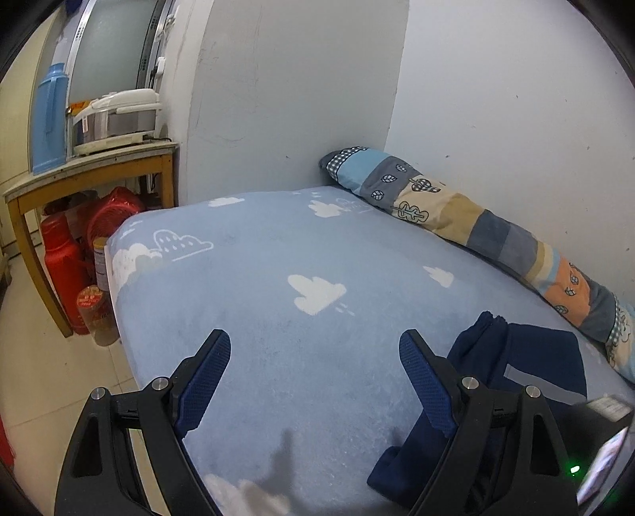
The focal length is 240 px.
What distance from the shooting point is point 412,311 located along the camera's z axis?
1.207ft

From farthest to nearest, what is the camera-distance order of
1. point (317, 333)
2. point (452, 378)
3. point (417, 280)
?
point (417, 280)
point (317, 333)
point (452, 378)

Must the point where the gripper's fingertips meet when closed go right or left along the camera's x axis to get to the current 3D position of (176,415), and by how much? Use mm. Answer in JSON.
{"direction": "left", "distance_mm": 44}

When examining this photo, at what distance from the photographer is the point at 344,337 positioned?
30.4cm

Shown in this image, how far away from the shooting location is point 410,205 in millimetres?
702

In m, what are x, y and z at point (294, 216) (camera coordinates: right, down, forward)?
(-0.056, -0.125, 0.604)

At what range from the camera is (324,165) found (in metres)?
0.868

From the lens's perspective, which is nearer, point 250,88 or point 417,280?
point 417,280

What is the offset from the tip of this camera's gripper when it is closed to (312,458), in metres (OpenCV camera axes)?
(-0.003, 0.137, 0.038)

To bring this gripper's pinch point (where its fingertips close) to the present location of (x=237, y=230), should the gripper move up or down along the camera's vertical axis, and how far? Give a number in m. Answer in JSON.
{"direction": "up", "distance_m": 0.109}

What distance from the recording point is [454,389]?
0.215 ft

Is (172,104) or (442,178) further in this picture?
(442,178)

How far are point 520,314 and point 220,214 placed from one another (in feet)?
2.419

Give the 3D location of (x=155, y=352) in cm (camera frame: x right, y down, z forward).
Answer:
(-18.9, 10.1, 23.0)

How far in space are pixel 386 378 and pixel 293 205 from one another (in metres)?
0.529

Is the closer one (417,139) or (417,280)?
(417,280)

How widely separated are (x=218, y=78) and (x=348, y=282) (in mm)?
571

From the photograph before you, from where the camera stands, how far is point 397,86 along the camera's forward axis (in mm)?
978

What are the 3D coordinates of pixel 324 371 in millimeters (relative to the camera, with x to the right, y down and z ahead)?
(9, 118, 256)

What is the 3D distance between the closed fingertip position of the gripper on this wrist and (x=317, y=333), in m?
0.181

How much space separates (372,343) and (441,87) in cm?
123.7

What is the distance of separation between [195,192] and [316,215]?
0.332 m

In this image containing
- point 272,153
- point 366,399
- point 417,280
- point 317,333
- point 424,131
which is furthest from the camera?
point 424,131

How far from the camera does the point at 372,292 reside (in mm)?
396

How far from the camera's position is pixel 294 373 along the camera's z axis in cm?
24.8

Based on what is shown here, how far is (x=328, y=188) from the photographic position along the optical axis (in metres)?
0.892
